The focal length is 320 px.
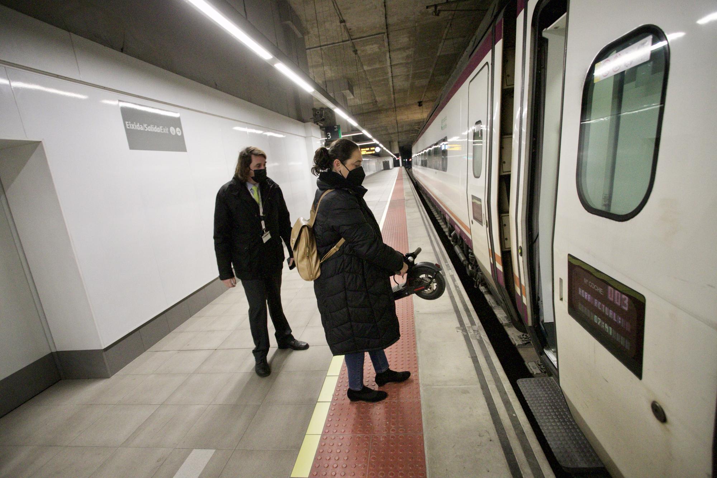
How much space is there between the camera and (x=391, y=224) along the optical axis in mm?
8609

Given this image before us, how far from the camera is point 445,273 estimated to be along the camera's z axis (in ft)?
15.2

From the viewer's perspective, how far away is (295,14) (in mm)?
7789

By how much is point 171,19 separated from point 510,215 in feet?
16.9

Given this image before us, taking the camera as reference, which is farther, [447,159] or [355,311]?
[447,159]

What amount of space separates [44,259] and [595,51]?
13.9 ft

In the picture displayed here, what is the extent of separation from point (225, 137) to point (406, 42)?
25.1 ft

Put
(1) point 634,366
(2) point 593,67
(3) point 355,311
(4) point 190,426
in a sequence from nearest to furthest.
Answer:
1. (1) point 634,366
2. (2) point 593,67
3. (3) point 355,311
4. (4) point 190,426

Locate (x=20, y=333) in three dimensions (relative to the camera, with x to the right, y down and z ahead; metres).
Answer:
(-2.98, 0.83, 2.79)

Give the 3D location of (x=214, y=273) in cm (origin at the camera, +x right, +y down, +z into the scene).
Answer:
(-219, 52, 478)

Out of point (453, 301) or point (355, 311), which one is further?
point (453, 301)

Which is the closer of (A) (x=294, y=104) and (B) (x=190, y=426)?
(B) (x=190, y=426)

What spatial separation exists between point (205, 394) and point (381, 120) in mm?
26454

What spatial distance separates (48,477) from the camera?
2029 mm

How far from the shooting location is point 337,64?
37.0 feet

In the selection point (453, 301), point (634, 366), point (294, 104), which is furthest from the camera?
point (294, 104)

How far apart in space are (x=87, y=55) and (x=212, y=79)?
2.46m

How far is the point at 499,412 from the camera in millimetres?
2018

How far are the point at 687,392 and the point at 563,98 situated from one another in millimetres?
1263

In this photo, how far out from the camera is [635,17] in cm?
103

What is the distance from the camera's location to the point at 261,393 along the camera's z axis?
2594 mm

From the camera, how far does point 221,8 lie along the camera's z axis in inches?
107

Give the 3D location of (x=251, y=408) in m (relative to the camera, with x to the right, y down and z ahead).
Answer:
(-0.83, 1.31, 2.44)
